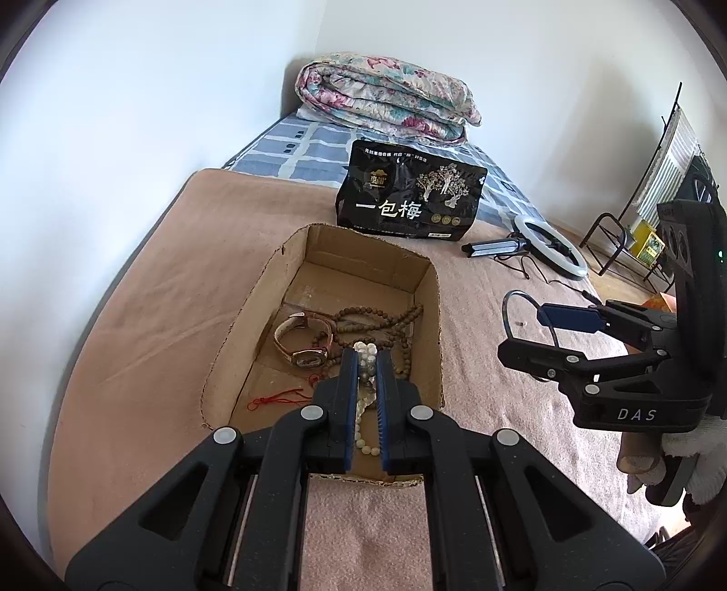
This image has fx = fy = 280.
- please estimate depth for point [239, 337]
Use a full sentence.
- The camera sees point [239, 337] at a depth of 8.6 inches.
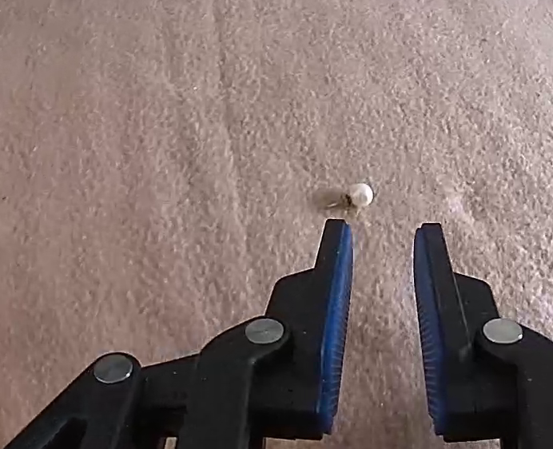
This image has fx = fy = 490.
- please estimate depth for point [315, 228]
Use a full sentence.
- The camera sees point [315, 228] at a depth of 6.8 inches.
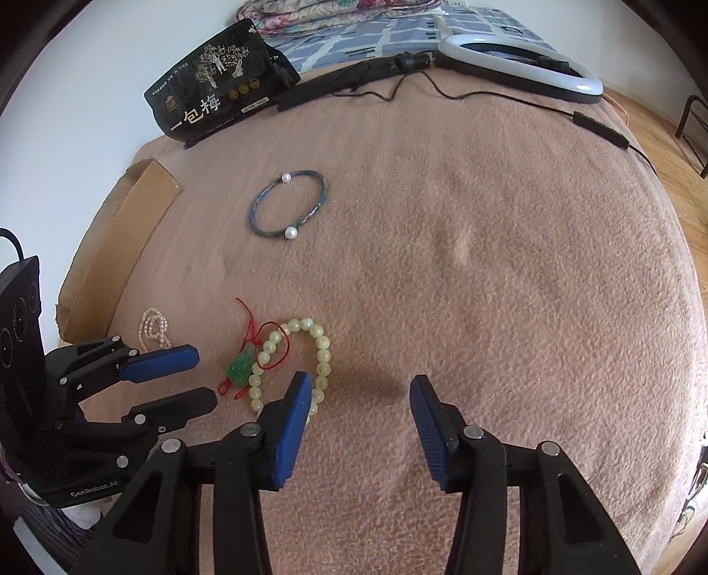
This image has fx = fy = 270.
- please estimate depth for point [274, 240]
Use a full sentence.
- The camera sees point [274, 240] at a depth of 7.5 inches.
